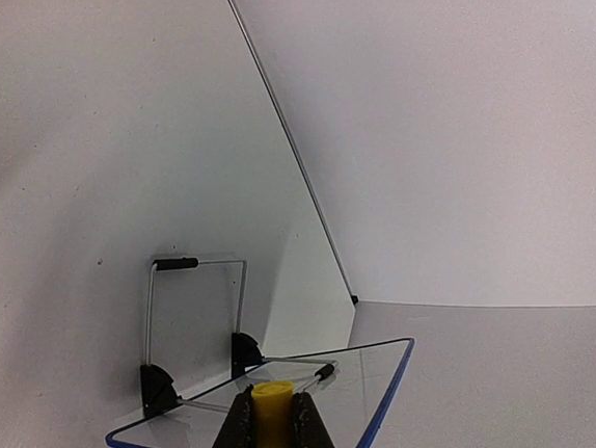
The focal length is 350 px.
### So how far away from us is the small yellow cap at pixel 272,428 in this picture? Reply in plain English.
Maybe 8.6 centimeters.

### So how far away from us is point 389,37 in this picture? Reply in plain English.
Maybe 46.1 centimeters.

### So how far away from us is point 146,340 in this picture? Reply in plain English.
Maybe 29.8 centimeters.

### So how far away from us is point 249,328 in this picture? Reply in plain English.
Maybe 47.3 centimeters.

